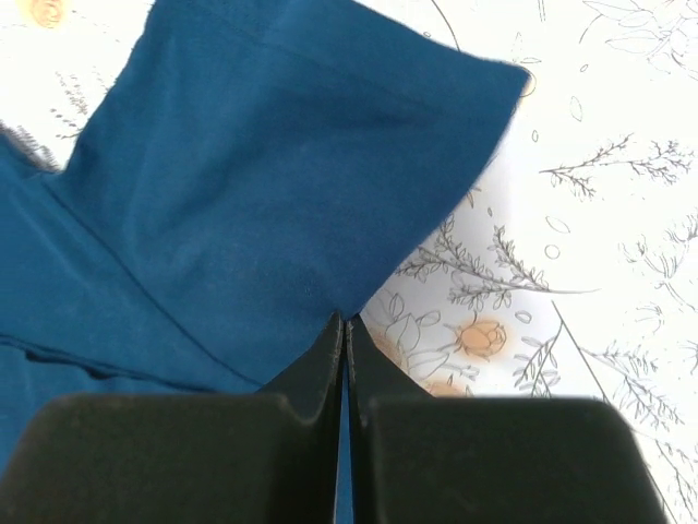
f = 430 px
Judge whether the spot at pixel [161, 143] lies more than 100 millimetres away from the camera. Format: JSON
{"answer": true}
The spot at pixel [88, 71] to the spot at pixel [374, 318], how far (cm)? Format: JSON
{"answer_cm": 17.4}
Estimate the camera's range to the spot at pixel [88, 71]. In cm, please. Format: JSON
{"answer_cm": 19.6}
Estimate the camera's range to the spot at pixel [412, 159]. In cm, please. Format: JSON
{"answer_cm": 17.7}
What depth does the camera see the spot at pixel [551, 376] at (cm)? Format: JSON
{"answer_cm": 18.9}
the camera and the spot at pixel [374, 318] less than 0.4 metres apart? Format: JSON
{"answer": true}
